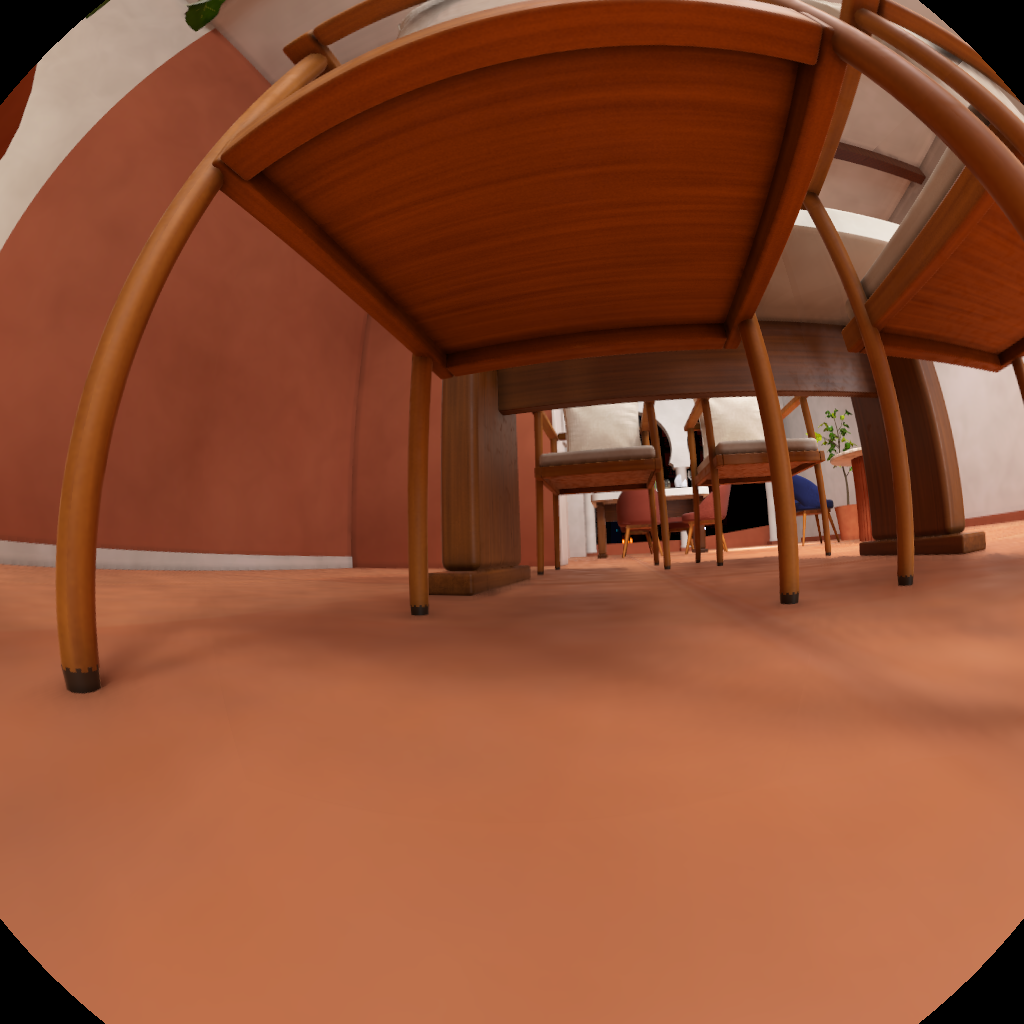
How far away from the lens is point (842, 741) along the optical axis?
89 millimetres

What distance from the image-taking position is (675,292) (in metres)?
0.401

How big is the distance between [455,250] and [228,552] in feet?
7.108

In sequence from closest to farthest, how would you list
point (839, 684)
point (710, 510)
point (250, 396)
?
point (839, 684) → point (250, 396) → point (710, 510)

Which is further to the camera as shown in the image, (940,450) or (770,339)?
(770,339)

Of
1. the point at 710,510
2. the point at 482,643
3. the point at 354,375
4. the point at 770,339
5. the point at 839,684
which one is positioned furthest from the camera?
the point at 710,510

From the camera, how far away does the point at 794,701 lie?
0.134 metres

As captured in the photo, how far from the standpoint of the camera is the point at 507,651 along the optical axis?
11.67 inches

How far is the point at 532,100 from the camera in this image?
0.548 ft

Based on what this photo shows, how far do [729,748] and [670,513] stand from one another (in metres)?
4.807

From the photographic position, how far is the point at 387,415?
2.956 metres

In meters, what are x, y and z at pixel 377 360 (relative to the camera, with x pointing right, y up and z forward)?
(-1.145, 1.290, 3.054)

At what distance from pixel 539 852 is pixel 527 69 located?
1.251ft

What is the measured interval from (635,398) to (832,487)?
6878 millimetres

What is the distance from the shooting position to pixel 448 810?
91 mm

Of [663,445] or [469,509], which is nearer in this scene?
[469,509]

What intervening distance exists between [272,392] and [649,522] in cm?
348.4

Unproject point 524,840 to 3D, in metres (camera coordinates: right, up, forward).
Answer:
(0.003, -0.085, 0.077)

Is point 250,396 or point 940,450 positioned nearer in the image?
point 940,450

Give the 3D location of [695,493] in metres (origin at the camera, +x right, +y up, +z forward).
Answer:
(0.848, 0.085, 1.686)

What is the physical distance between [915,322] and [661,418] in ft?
26.395

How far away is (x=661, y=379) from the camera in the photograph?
0.900m

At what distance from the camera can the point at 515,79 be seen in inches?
5.84
